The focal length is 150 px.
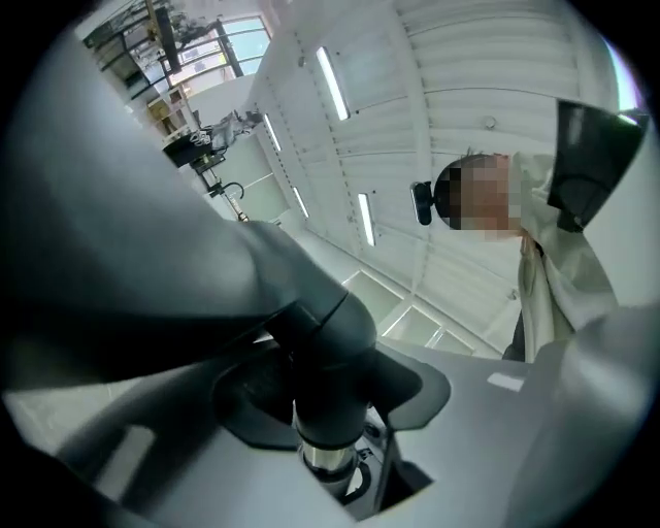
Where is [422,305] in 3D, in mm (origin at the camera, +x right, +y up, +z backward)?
(2074, -993, -3072)

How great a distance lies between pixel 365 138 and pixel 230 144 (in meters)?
2.031

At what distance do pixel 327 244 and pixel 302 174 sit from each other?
2.552 metres

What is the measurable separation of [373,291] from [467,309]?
213.8cm

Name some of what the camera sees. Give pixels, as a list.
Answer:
- metal ring (325, 454)

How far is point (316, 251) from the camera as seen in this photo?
5517 mm

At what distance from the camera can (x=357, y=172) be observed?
9.151 ft

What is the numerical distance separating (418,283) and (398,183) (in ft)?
6.803

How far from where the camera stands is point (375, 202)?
2908 mm

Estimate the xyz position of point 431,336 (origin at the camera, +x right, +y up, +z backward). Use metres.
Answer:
(2.079, -1.532, -2.624)

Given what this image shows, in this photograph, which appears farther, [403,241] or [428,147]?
[403,241]

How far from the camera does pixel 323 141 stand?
286.5 cm

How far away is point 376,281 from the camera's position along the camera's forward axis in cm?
399.9

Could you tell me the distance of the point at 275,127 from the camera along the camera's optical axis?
153.77 inches

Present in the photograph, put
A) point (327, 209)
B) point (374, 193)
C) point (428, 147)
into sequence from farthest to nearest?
point (327, 209), point (374, 193), point (428, 147)

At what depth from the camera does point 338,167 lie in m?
3.042

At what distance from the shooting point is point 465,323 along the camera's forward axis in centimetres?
233.8

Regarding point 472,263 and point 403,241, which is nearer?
point 472,263
